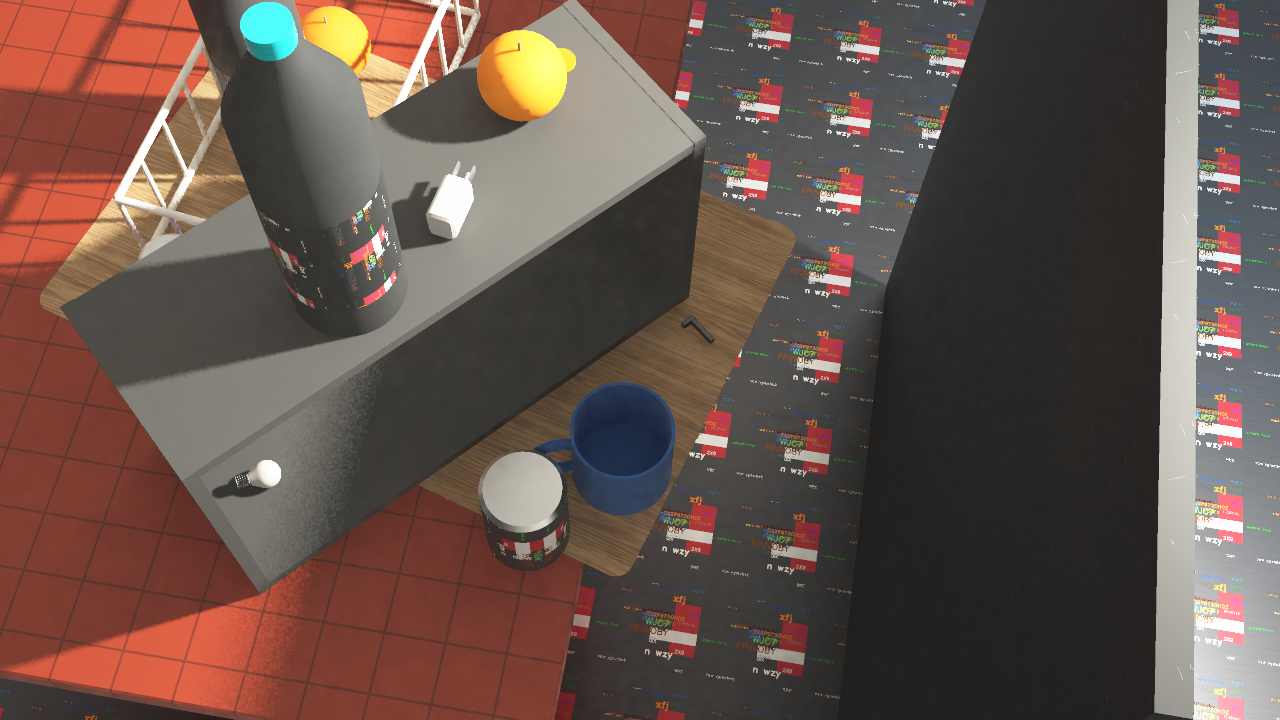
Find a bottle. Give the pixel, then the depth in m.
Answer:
(314, 176), 0.924 m

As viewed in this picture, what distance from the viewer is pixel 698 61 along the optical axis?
8.757ft

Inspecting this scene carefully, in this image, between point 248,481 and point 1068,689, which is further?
point 248,481

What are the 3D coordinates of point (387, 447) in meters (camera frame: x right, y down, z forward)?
(-0.229, 0.079, 1.358)

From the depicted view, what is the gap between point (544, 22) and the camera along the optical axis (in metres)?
1.248

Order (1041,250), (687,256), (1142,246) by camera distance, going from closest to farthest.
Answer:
1. (1142,246)
2. (1041,250)
3. (687,256)

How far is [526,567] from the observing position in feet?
4.292

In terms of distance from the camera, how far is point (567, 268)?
1.443m

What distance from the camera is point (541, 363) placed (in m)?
1.399

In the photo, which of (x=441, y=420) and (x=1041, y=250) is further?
(x=441, y=420)

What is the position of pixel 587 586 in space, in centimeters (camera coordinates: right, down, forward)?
(-7.9, 33.9, 224.2)

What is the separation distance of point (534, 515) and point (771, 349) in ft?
4.062

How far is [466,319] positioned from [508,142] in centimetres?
26.7

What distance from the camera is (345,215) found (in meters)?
0.975

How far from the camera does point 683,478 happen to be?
91.37 inches

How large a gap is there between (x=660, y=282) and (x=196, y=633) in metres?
0.528

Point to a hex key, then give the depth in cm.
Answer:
[698, 327], 142.5 cm

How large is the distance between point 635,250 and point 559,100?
29.3 centimetres

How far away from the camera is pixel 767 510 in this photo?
2301 millimetres
